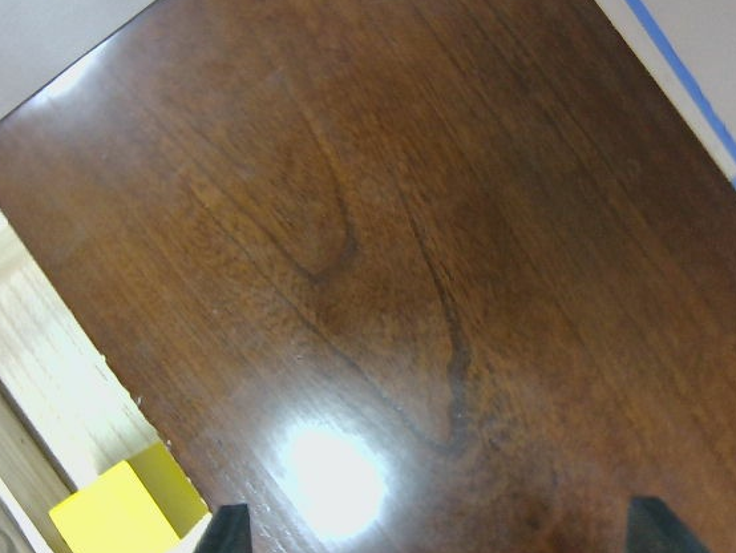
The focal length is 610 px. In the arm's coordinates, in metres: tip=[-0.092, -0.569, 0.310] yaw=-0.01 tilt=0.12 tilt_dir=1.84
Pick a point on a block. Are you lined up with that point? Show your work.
Block: pixel (121, 523)
Spot straight below the gripper: (424, 432)
Gap right in the picture ≈ -0.149 m
Gap up in the picture ≈ -0.052 m
Picture right, in the arm's axes = (cos(yaw), sin(yaw)) = (cos(-0.01), sin(-0.01)) = (1.000, -0.010)
Picture up, in the arm's axes = (-sin(yaw), cos(yaw)) = (0.010, 1.000)
Move = gap right × picture right + gap up × picture up = -0.149 × (1.000, -0.010) + (-0.052) × (0.010, 1.000) = (-0.150, -0.051) m
Goal = tip + move = (-0.092, -0.569) + (-0.150, -0.051) = (-0.242, -0.620) m
Length of the move = √((-0.150)² + (-0.051)²) = 0.158 m
Lined up (within 0.02 m)? 0.158 ≥ 0.02, so no
